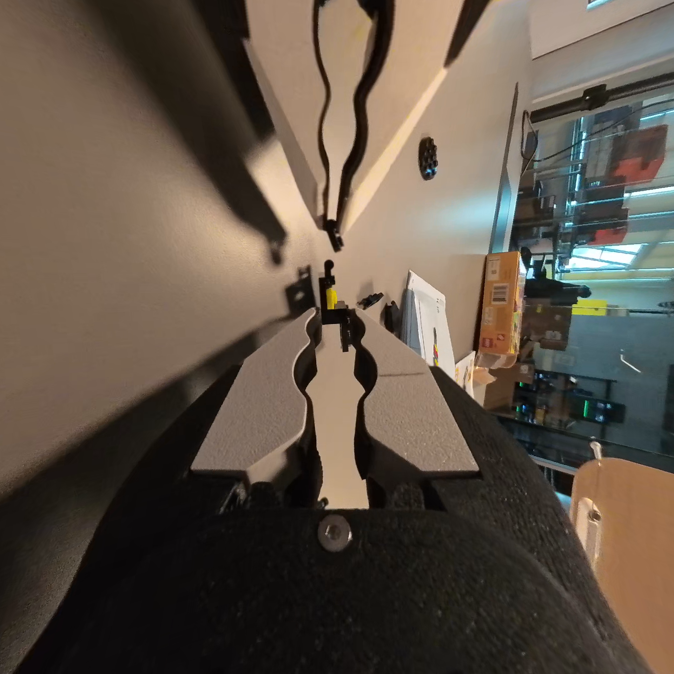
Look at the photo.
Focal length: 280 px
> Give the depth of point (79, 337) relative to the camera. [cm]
roughly 8.1 cm
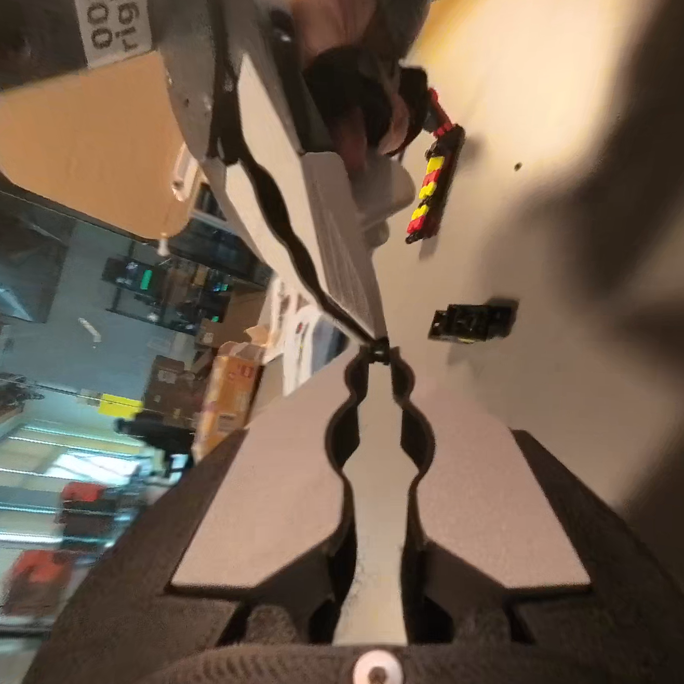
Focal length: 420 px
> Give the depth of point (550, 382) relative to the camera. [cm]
roughly 14.9 cm
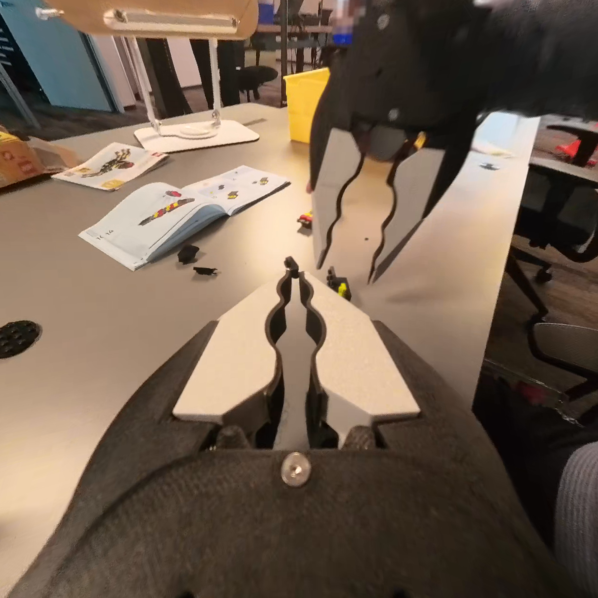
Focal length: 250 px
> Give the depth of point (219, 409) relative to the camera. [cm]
roughly 6.5 cm
